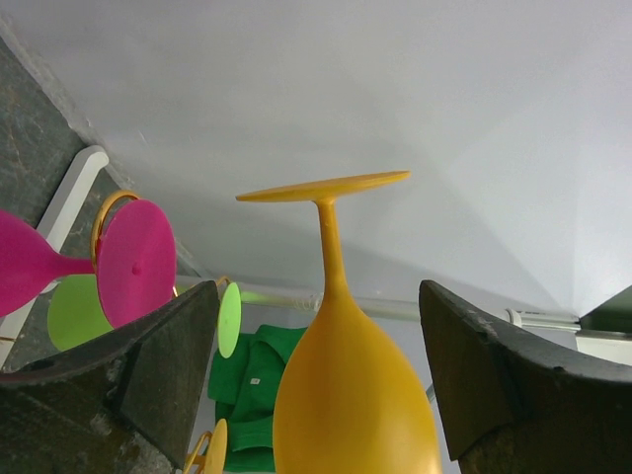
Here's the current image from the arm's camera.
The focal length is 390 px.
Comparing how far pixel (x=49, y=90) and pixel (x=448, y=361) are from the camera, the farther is pixel (x=49, y=90).
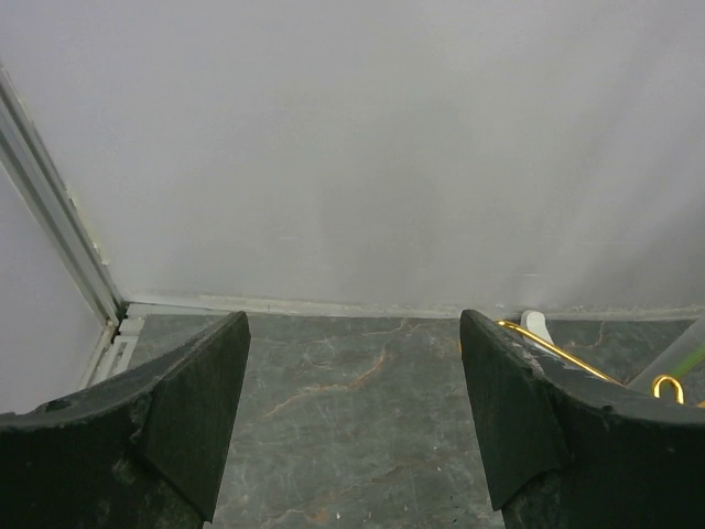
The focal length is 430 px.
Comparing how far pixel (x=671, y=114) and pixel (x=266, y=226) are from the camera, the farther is pixel (x=266, y=226).
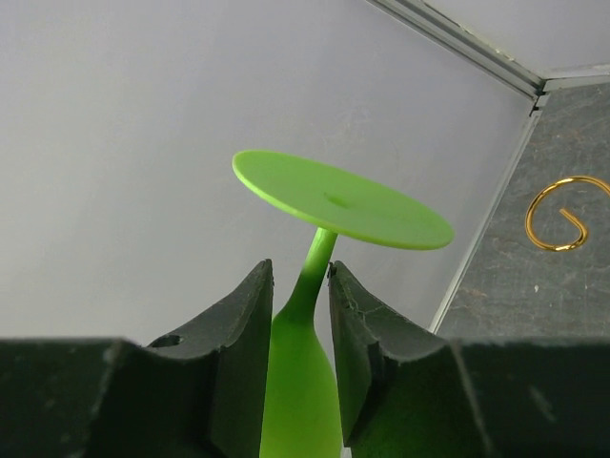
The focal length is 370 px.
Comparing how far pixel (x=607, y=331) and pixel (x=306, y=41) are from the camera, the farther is pixel (x=306, y=41).
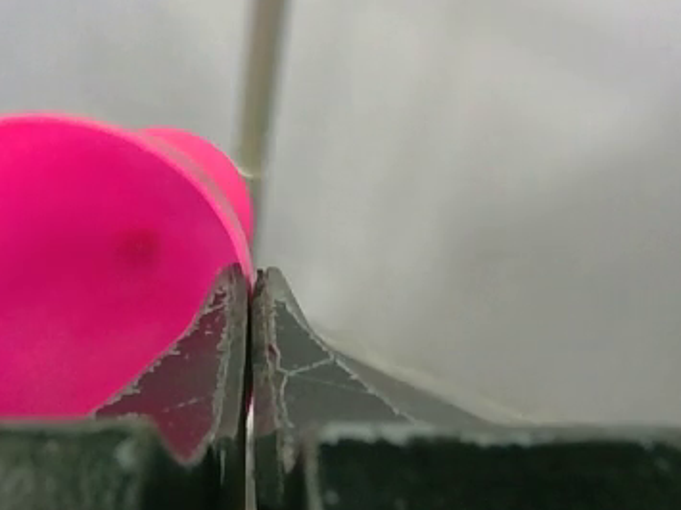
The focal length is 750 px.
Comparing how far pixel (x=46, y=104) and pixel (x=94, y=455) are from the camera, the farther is pixel (x=46, y=104).
